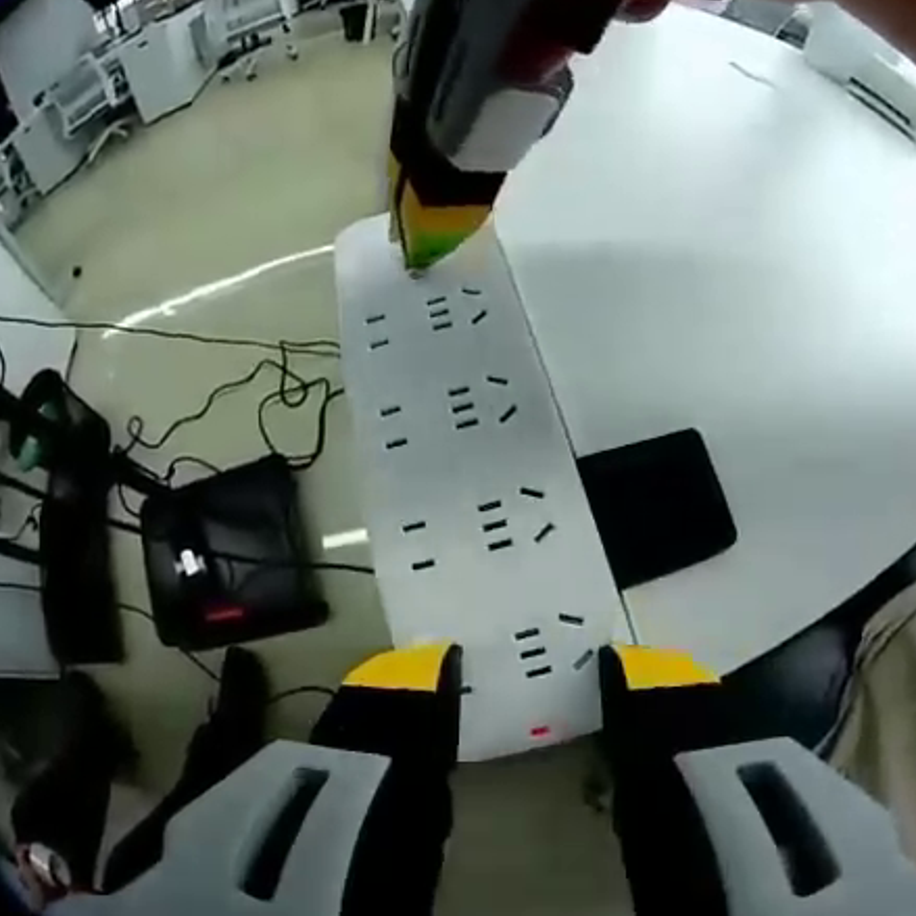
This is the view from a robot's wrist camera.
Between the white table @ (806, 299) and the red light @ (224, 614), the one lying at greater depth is the red light.
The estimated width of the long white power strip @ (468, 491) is 7 centimeters.
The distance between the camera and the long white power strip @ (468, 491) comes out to 14 centimeters.
